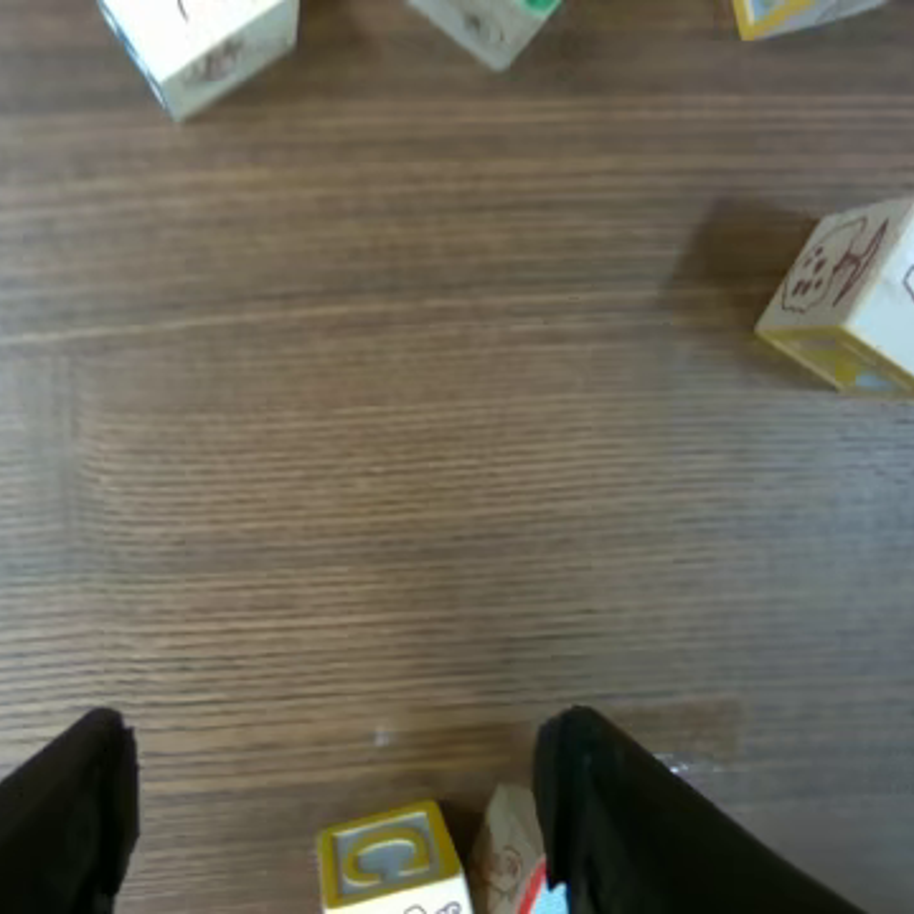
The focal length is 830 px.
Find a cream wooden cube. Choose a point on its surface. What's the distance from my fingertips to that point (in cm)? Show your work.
Where the fingertips would meet: pixel (343, 751), depth ≈ 9.5 cm
Cream wooden cube: pixel (389, 864), depth ≈ 17.8 cm
Ahead = object depth − fingertip depth = 17.8 − 9.5 = 8.3 cm
Right of the fingertips ≈ 0.9 cm
Down from the fingertips ≈ 5.4 cm
Straight-line distance = √(ahead² + right² + down²) = √(8.3² + 0.9² + 5.4²) = 9.9 cm
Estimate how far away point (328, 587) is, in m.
0.188
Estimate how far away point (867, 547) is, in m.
0.198
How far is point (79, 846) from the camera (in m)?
0.076
